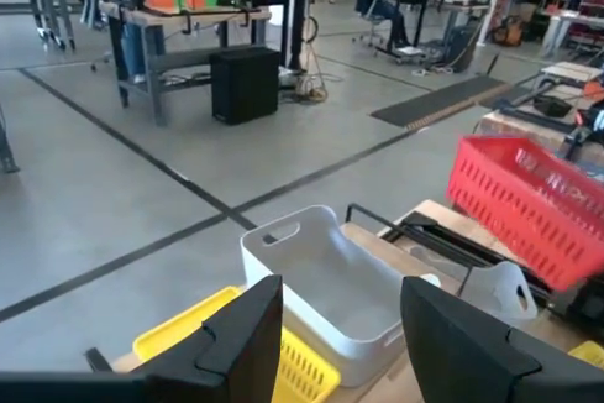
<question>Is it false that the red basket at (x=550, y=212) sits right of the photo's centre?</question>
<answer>no</answer>
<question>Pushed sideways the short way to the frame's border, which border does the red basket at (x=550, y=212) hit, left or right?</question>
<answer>right</answer>
